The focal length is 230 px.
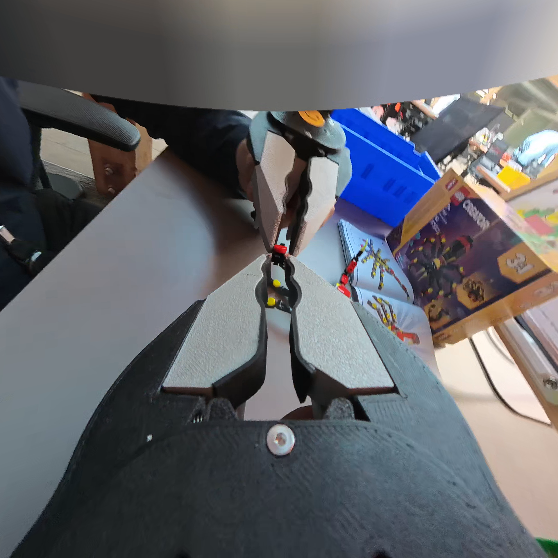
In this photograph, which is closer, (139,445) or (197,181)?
(139,445)

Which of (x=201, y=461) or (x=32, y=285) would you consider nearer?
(x=201, y=461)

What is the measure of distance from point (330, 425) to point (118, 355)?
15.9 cm

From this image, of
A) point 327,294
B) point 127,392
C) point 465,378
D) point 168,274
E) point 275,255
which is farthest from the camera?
point 465,378

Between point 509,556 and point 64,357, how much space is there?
0.200m

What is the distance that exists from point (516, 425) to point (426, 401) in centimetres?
34.6

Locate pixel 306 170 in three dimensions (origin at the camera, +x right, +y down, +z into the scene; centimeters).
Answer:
(2.2, -8.5, 18.4)

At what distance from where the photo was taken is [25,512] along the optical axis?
0.106 m

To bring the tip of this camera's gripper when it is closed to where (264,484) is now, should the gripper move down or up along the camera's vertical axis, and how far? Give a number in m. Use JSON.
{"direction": "down", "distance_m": 0.052}

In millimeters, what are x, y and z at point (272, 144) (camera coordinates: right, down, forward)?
(-5, -102, 178)

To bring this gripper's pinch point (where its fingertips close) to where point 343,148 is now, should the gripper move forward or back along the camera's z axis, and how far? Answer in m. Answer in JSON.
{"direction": "forward", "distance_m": 0.060}

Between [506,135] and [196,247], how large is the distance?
6923 mm

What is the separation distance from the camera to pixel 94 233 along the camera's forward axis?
20.1cm

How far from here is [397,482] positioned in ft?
0.145

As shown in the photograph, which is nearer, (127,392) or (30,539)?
(30,539)

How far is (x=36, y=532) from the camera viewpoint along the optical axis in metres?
0.041

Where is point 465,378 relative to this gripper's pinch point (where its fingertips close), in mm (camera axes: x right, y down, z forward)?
(229, 136, 133)

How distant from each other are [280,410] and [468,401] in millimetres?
234

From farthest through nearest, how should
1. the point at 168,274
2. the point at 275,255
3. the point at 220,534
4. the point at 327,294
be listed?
the point at 168,274, the point at 275,255, the point at 327,294, the point at 220,534

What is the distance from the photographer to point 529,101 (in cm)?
464.9

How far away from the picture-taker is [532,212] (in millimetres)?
317

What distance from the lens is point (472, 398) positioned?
0.269 meters

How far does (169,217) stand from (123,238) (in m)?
0.052

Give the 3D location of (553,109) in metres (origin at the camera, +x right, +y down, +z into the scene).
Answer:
(5.265, -3.247, 4.490)

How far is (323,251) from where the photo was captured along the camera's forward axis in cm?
32.4

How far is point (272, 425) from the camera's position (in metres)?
0.052

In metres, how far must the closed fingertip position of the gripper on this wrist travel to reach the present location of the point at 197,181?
0.215
